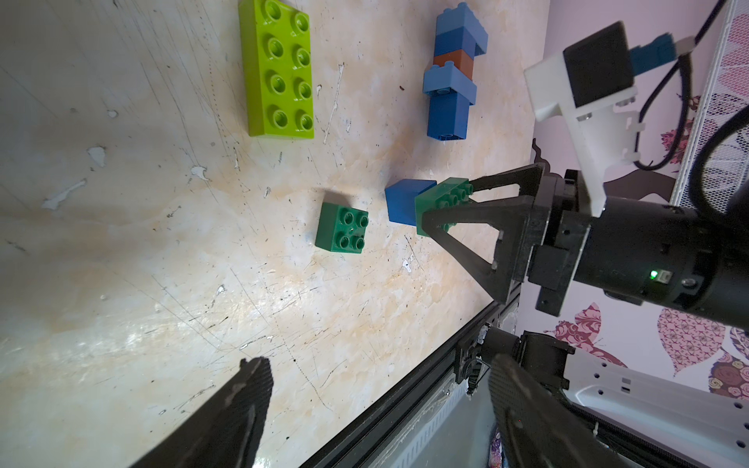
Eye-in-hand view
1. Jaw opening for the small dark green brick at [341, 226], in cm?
Around 3.6 centimeters.
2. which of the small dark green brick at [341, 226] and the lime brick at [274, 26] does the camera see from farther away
The small dark green brick.
